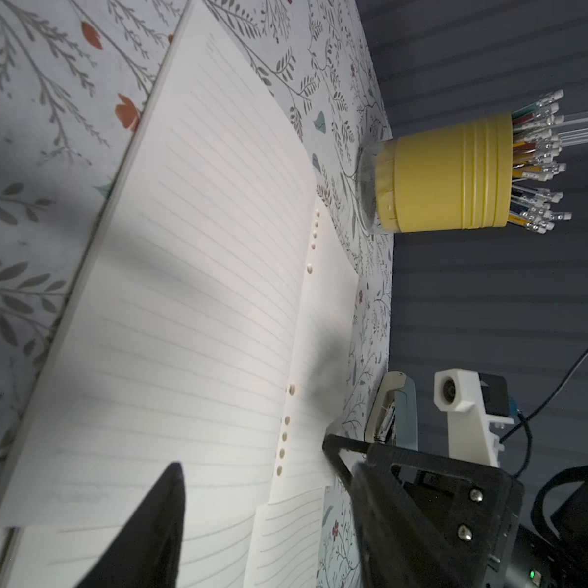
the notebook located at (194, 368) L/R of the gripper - left
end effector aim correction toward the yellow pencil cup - right 188 millimeters, up 39 millimeters
